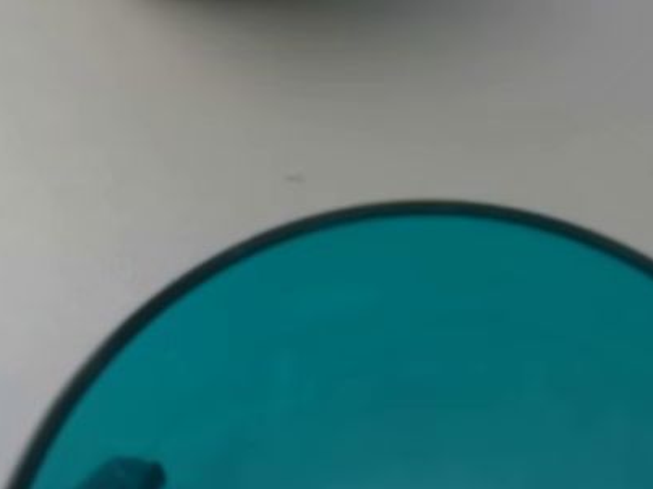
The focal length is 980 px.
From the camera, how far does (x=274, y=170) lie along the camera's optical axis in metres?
0.278

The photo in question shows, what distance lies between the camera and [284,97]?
29.1 cm

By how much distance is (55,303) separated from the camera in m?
0.267

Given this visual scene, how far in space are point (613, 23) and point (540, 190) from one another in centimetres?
6.4

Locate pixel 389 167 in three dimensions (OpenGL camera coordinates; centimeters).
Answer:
(1.8, 2.2, -27.5)

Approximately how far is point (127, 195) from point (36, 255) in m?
0.029

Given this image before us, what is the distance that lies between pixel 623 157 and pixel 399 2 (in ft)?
0.283

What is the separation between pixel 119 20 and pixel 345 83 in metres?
0.077

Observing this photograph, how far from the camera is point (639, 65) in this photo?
0.930ft

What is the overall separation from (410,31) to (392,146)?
4.3cm

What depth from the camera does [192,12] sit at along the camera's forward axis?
312mm

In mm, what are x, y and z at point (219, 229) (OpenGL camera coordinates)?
(-29, 4, -271)

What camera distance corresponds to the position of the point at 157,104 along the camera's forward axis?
295mm

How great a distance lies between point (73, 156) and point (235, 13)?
0.221 feet

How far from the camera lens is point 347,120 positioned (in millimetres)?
285

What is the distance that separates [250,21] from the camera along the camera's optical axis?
0.307 m

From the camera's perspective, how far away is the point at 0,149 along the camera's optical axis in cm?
29.4

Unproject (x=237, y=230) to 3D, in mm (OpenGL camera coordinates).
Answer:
(-24, 4, -270)
